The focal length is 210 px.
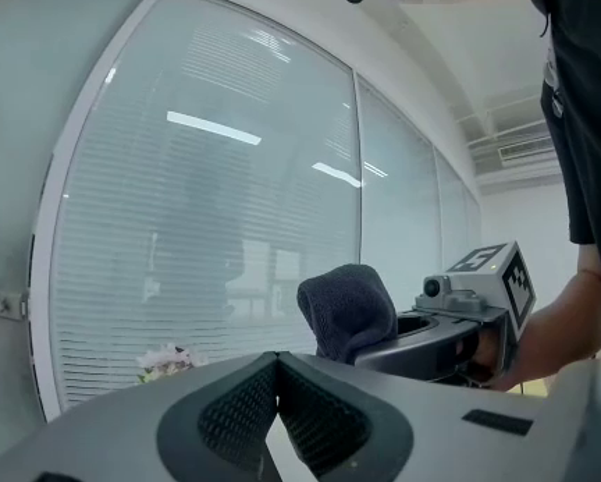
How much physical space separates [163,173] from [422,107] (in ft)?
6.632

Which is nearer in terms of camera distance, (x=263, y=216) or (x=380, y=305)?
(x=380, y=305)

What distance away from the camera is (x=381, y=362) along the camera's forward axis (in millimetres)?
113

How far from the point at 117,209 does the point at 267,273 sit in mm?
479

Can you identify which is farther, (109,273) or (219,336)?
(219,336)

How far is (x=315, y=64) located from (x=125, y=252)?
1127 millimetres

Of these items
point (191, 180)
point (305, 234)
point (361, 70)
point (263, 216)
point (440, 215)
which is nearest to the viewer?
point (191, 180)

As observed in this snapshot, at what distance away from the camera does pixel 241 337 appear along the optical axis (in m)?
0.603

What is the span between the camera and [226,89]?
615 mm

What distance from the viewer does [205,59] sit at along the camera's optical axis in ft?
1.873

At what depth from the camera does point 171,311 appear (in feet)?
1.617

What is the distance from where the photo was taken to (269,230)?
0.682m

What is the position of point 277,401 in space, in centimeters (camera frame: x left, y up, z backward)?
(1.0, -8.3, -9.1)

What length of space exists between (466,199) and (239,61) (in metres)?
2.602

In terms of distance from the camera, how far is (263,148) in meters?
0.686

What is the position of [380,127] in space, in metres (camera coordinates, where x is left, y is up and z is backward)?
(-0.472, 0.656, -1.127)

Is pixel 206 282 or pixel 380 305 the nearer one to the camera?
pixel 380 305

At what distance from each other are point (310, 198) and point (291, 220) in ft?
0.414

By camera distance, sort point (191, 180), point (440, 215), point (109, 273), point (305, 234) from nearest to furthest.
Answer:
point (109, 273), point (191, 180), point (305, 234), point (440, 215)

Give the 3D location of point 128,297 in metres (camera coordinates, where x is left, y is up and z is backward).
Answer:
(0.443, -0.145, -0.430)

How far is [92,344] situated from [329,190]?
942mm

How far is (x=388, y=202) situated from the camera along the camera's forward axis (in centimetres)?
109.1

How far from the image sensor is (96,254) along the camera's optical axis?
15.32 inches
